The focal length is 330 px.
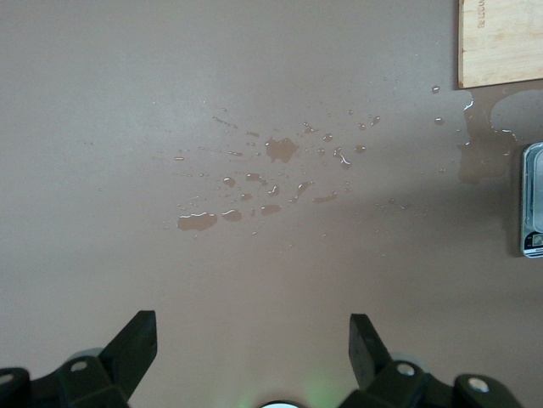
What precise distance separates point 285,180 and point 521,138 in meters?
0.405

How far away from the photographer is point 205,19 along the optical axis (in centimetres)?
51.4

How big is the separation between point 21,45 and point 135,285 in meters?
0.443

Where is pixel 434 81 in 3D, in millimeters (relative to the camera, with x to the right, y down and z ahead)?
(261, -205, 531)

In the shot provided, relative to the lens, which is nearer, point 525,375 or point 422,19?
point 422,19

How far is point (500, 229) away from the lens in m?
0.590

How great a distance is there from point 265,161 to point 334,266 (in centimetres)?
23.2

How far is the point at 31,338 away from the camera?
65.6 cm

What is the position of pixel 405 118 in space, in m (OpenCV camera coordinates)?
(0.220, -0.148, 0.546)

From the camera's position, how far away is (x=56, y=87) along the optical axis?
541 millimetres

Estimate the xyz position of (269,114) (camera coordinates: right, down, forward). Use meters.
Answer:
(-0.008, -0.155, 0.547)

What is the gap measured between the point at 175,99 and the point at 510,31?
53.5cm

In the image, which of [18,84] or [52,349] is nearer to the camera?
[18,84]

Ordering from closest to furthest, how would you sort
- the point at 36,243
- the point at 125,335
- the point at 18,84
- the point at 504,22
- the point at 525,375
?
the point at 125,335 → the point at 504,22 → the point at 18,84 → the point at 36,243 → the point at 525,375

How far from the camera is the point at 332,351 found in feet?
2.147

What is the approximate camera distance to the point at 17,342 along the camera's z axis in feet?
2.159

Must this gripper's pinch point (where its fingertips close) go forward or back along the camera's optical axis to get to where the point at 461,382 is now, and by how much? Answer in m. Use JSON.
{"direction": "back", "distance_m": 0.067}

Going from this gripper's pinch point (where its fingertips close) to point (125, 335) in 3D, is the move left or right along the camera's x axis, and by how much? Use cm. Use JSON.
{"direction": "left", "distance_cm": 4.6}

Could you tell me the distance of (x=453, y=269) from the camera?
24.00 inches

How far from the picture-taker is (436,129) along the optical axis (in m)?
0.549

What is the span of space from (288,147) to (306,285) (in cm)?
25.8

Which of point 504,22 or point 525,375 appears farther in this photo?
point 525,375

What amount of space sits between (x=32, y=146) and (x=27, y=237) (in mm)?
171

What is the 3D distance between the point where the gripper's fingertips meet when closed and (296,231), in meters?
0.435

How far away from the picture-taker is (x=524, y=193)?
1.803ft

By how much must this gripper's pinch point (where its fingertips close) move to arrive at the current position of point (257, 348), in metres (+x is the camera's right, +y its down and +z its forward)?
(-0.023, 0.220, 0.491)

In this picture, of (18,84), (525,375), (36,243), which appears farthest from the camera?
(525,375)
